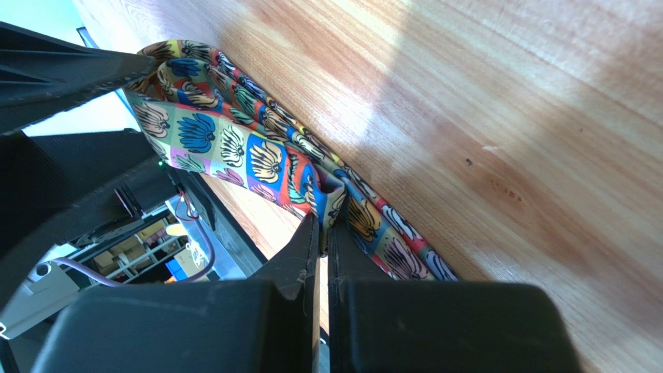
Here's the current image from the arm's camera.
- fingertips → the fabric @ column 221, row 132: 0.063 meters.
